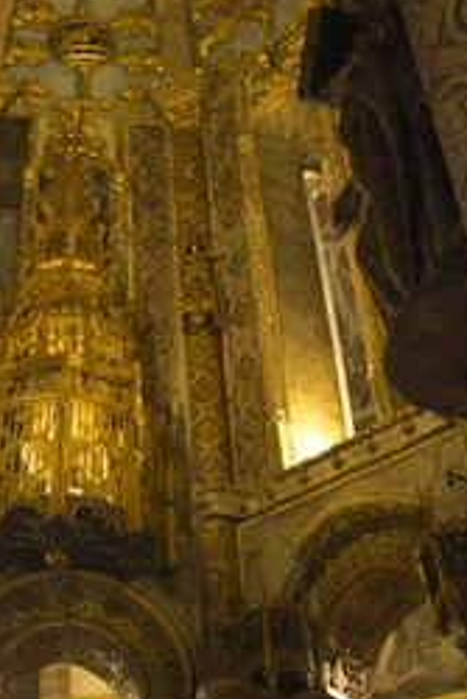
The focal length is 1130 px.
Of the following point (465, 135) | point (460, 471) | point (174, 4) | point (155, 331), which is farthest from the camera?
point (174, 4)

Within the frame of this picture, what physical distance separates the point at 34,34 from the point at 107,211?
11.1 feet

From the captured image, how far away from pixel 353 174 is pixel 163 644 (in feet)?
20.3

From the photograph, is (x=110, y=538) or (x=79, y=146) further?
(x=79, y=146)

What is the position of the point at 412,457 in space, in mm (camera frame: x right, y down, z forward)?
(1462, 894, 9532)

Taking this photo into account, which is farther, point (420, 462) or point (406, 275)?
point (420, 462)

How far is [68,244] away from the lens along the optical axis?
40.3 ft

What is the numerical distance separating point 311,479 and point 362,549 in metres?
0.84

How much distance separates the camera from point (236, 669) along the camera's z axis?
9.16 meters

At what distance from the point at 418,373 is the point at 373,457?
5930 millimetres

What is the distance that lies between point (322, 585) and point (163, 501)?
1801 mm

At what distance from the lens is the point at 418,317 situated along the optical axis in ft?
12.4

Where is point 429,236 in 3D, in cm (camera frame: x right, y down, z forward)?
(68, -40, 407)

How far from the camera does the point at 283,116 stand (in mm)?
13935

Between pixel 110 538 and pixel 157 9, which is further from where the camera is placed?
pixel 157 9

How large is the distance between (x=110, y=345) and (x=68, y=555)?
7.84 feet

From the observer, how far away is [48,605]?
10.0 meters

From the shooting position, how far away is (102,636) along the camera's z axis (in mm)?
9881

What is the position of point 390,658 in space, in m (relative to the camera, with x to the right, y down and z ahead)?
(1.85, 3.70, 13.71)

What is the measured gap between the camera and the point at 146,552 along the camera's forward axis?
997 cm

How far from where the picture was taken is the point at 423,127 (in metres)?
4.19

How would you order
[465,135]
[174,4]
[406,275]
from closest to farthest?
[465,135] < [406,275] < [174,4]

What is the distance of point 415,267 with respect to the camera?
4104mm
